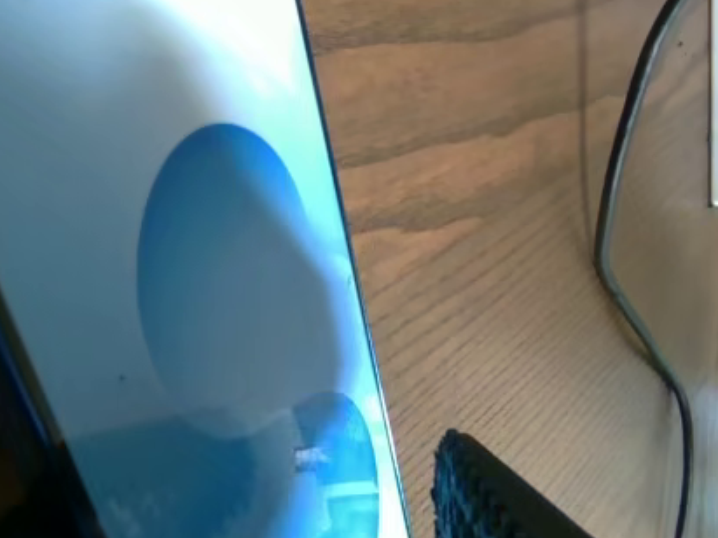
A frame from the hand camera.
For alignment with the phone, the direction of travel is left.
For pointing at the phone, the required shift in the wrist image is up.
